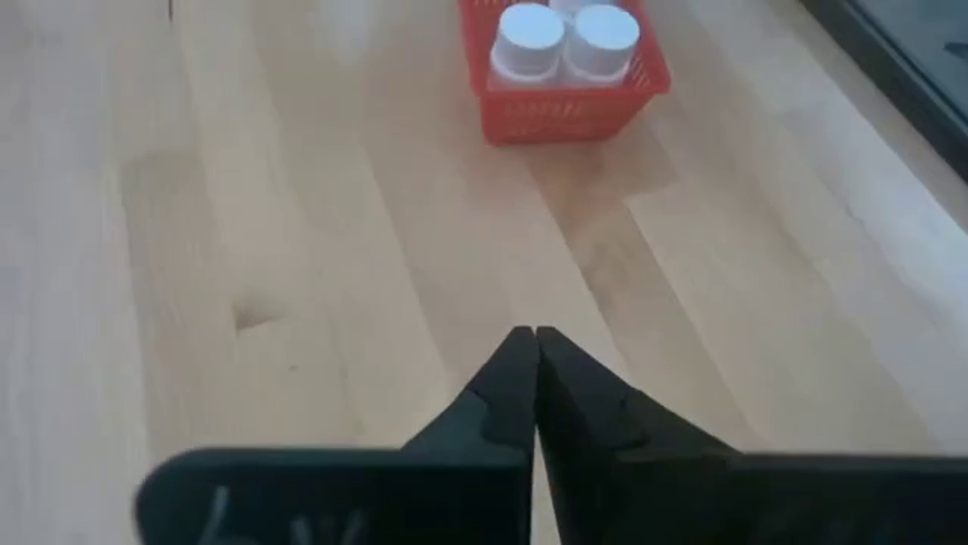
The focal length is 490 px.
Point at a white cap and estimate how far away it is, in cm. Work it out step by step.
Position in the image: (602, 38)
Edges: (574, 31), (633, 50)
Apparent size = √((633 - 574)² + (50 - 31)²) = 62 px
Actual size ≈ 3.5 cm
Depth = focal length × actual size / apparent size = 490 × 3.5 / 62 = 27.7 cm
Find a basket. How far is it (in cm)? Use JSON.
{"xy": [530, 115], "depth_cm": 28.2}
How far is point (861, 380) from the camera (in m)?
0.273
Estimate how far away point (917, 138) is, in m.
0.359
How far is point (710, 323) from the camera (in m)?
0.283
